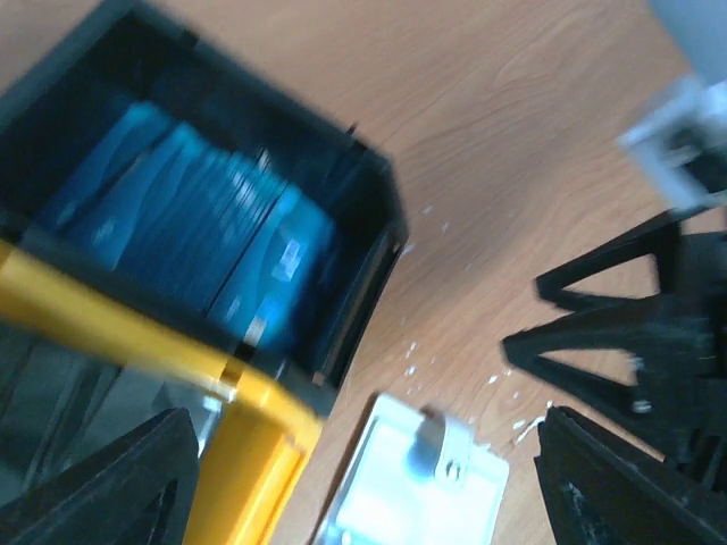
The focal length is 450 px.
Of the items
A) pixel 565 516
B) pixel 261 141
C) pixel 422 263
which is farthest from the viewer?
pixel 422 263

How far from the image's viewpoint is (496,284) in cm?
32.4

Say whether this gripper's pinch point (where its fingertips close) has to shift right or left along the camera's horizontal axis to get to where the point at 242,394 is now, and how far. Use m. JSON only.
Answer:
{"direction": "left", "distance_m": 0.046}

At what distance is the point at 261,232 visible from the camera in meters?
0.245

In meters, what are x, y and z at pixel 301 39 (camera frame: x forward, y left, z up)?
(0.310, 0.041, 0.165)

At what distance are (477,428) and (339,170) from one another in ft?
0.618

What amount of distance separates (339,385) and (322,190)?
107mm

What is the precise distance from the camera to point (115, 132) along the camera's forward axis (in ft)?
0.743

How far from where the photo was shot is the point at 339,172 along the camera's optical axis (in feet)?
0.756

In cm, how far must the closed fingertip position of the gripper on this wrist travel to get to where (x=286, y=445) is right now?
11.8

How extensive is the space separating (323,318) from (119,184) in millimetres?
123

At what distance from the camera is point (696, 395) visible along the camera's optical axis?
0.154 meters

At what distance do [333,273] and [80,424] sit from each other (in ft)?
0.480

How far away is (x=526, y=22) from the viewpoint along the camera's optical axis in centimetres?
41.2

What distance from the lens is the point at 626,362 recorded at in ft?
1.174

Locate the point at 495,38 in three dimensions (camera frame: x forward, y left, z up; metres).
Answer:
(0.390, -0.120, 0.209)

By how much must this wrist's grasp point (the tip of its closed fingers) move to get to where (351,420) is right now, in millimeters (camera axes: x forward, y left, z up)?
(164, 6, -51)

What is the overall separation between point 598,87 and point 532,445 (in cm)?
45.0

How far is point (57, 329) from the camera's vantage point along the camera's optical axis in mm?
176

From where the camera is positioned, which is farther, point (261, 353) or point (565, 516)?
point (261, 353)

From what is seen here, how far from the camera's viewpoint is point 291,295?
0.250m

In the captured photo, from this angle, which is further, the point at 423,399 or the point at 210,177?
the point at 423,399

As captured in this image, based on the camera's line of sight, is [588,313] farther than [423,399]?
No

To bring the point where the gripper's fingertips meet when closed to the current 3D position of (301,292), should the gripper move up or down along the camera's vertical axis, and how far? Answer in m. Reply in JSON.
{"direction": "up", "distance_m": 0.024}

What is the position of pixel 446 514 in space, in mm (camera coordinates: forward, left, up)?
(267, -53, -146)

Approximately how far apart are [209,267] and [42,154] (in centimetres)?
8.6

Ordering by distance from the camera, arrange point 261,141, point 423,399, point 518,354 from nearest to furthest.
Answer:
point 518,354
point 261,141
point 423,399
